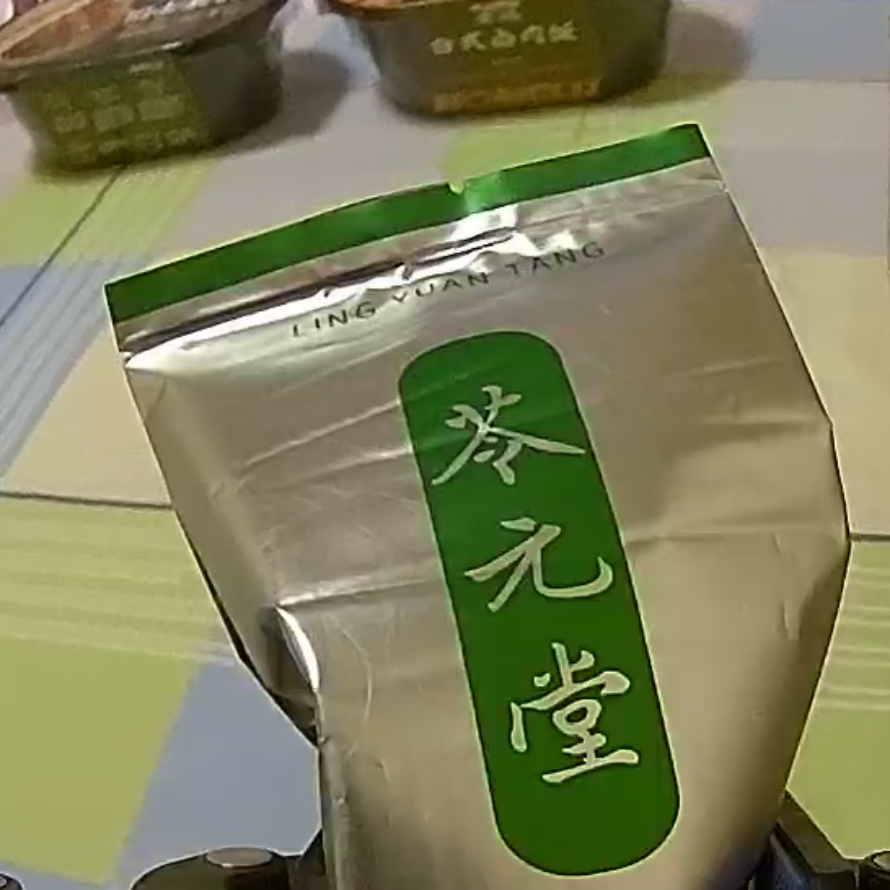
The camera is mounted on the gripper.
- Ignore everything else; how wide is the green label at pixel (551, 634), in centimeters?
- Somewhere near 1.6 cm.
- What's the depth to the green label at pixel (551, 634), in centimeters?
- The depth is 10.8 cm.
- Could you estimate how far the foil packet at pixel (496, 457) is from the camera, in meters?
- The camera is 0.116 m from the foil packet at pixel (496, 457).
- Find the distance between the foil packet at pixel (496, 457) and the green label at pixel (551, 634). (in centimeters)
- Straight line: 1.9 cm.
